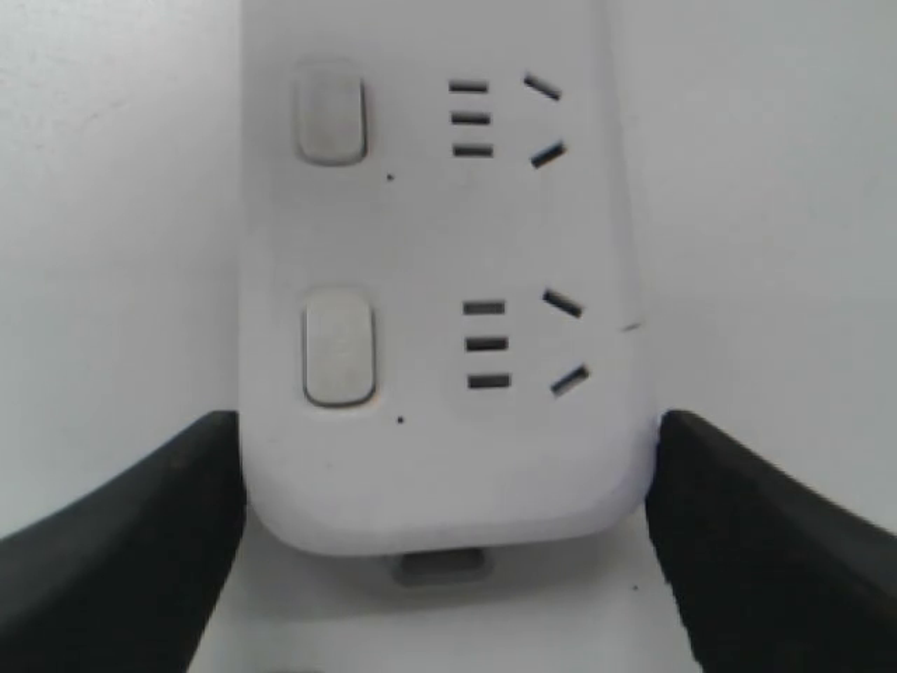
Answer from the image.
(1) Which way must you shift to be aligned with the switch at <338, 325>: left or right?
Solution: left
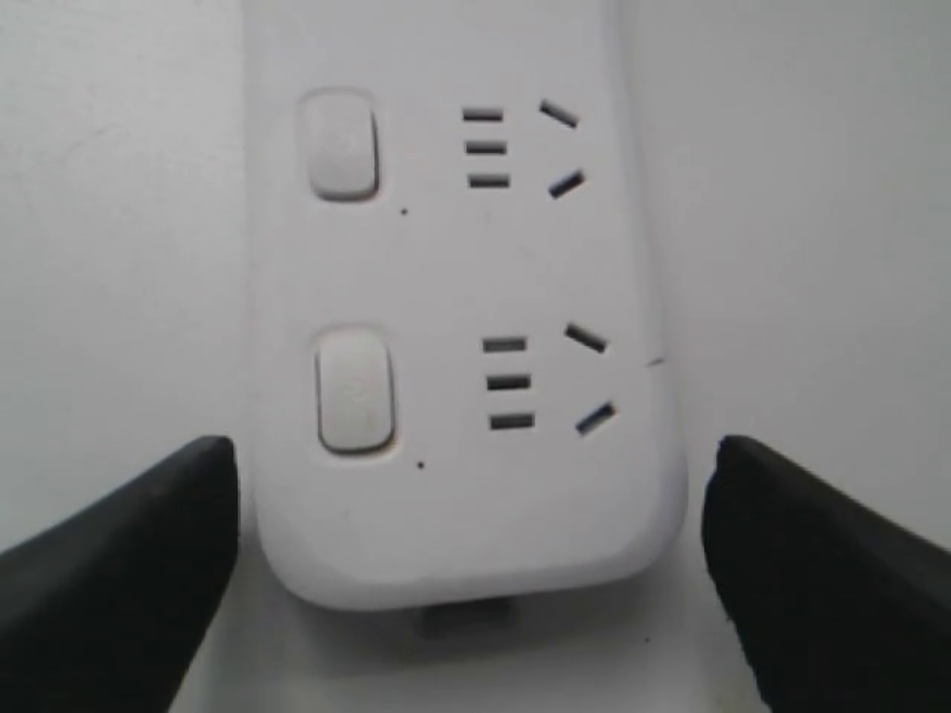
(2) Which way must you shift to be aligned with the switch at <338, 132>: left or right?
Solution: left
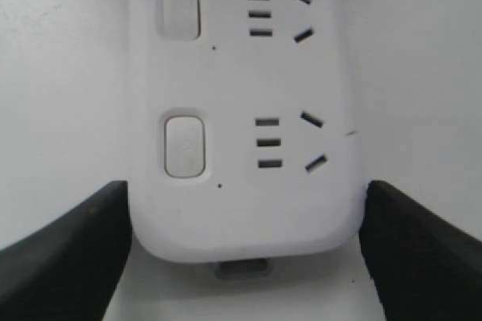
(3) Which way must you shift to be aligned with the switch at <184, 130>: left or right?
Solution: left
